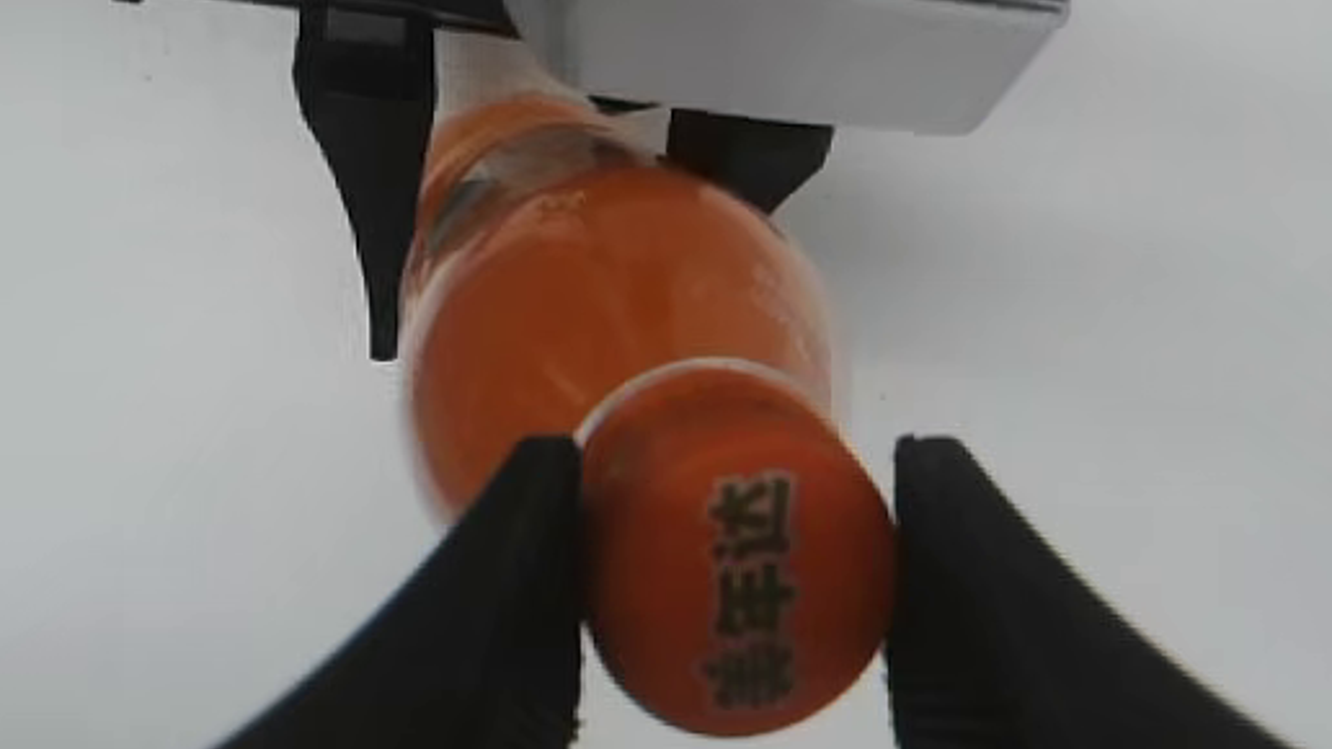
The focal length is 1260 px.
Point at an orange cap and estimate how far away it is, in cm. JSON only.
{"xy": [739, 530], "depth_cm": 10.8}
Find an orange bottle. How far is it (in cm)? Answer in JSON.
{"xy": [767, 582], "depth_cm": 10.9}
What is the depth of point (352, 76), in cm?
22.8
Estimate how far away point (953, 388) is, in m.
0.395
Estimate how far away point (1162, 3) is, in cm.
39.1
